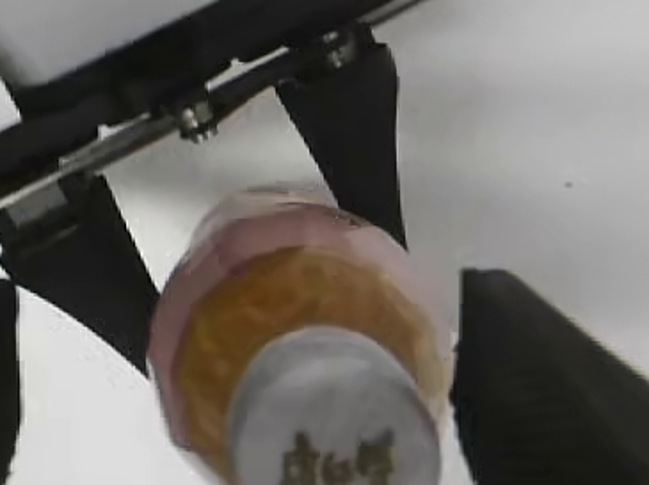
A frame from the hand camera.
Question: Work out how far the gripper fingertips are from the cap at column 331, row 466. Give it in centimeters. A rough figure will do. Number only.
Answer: 2

